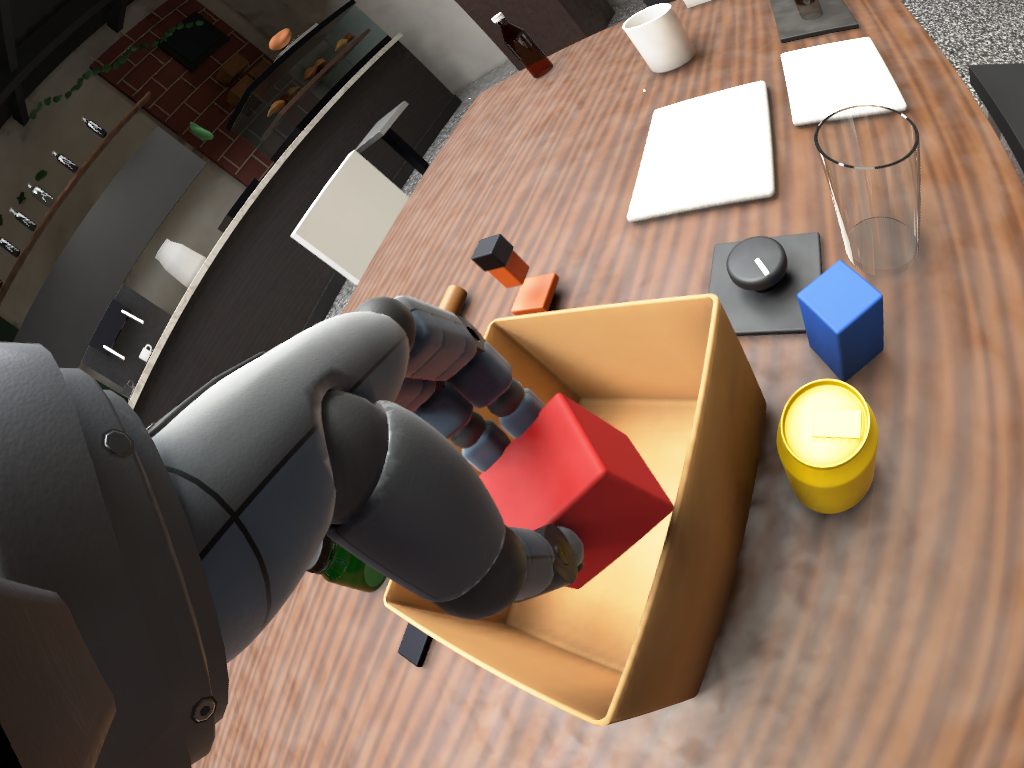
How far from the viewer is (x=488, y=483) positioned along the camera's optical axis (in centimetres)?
16.7

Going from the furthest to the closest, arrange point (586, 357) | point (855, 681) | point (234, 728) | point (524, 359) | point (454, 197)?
point (454, 197) > point (234, 728) > point (524, 359) > point (586, 357) > point (855, 681)

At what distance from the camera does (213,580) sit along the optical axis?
43 millimetres

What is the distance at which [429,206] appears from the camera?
0.878 metres

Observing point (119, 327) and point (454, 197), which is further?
point (119, 327)

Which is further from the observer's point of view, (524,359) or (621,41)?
(621,41)

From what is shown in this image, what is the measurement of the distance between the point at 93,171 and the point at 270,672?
224.11 inches

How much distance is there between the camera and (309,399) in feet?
0.218

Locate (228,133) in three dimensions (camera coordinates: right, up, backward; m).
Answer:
(-3.387, 2.993, -4.295)

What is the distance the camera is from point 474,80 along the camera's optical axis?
4688 mm

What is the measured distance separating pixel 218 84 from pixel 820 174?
640.3 centimetres

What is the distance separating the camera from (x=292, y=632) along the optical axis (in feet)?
1.637

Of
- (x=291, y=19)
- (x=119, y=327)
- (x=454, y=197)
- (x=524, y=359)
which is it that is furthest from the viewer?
(x=291, y=19)

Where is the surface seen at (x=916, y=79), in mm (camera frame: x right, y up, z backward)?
(429, 323, -283)

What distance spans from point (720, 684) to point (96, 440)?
11.71 inches

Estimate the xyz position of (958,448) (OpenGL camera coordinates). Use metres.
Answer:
(0.261, -0.038, -0.182)

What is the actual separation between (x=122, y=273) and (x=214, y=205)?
190.9cm

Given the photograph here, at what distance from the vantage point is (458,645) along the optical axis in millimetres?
208

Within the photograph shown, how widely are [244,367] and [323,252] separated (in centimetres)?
150.2

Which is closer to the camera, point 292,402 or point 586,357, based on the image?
point 292,402

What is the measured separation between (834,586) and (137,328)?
147.16 inches

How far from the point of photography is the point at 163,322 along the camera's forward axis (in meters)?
2.710

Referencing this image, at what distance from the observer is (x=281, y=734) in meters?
0.418
